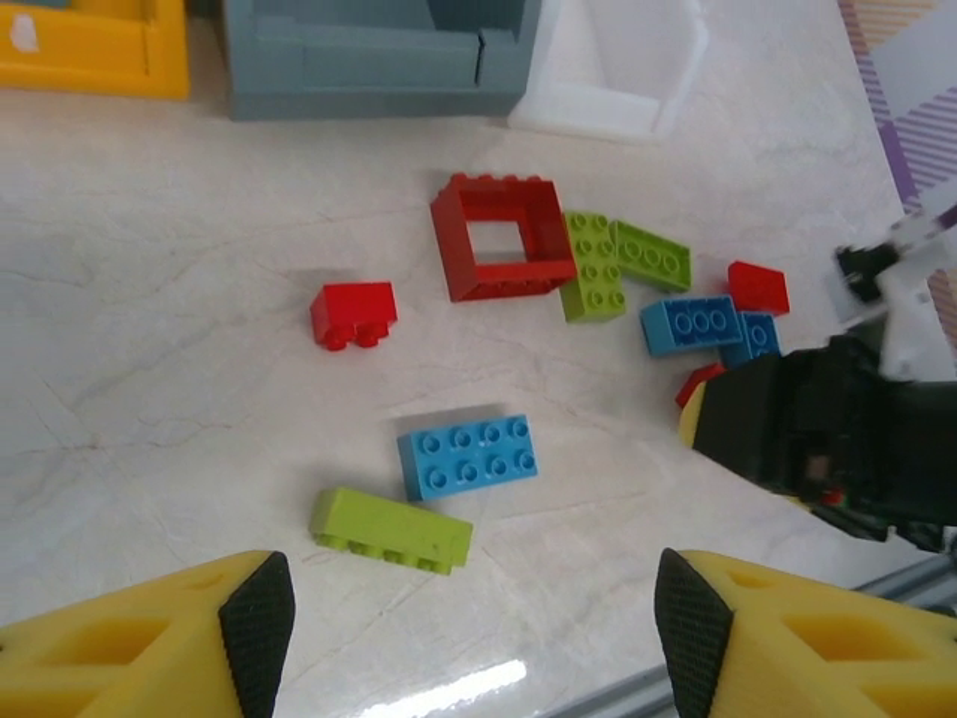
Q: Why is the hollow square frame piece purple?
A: It's red, not purple.
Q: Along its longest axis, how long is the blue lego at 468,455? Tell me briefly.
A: It measures roughly 66 mm.
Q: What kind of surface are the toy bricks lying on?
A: A pale, marble-patterned surface
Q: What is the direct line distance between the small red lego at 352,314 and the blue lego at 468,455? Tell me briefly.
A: roughly 85 mm
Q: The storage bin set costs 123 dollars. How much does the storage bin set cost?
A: The storage bin set costs 123 dollars.
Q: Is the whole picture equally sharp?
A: No, the dark gripper on the right is blurry while the bricks are fairly clear.
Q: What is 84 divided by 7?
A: It's 12.
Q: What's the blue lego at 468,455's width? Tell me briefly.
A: Approximately 31 mm.
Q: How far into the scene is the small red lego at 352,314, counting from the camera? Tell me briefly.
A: Roughly 258 mm.
